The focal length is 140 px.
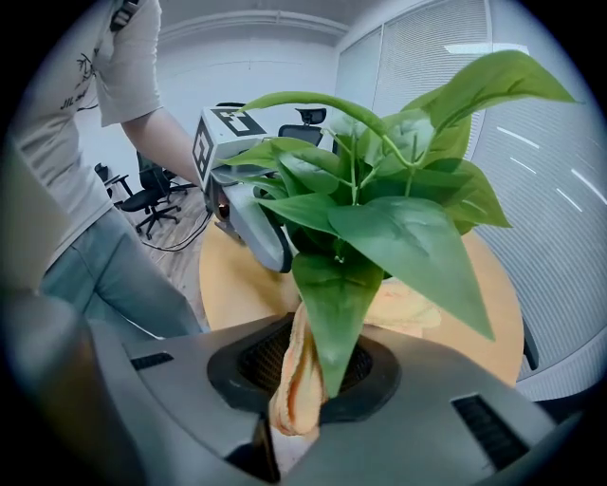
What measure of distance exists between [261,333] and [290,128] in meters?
1.643

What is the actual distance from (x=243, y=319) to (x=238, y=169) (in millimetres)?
166

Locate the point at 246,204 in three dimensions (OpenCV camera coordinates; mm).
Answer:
(-50, -32, 113)

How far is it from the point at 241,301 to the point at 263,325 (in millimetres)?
96

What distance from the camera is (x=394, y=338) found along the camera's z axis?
0.062 m

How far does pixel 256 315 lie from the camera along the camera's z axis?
0.508ft

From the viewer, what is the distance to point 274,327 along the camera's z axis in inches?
3.30

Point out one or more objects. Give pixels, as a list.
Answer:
- peach cloth (287,376)

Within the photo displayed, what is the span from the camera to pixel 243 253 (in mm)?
215

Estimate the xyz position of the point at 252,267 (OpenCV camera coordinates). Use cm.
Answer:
(-7.7, 3.6, 20.0)

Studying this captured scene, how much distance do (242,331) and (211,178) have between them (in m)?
0.137

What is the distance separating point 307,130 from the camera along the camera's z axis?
44.56 inches

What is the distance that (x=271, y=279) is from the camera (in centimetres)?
18.9

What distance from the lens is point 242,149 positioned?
4.98 inches

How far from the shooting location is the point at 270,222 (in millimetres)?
109
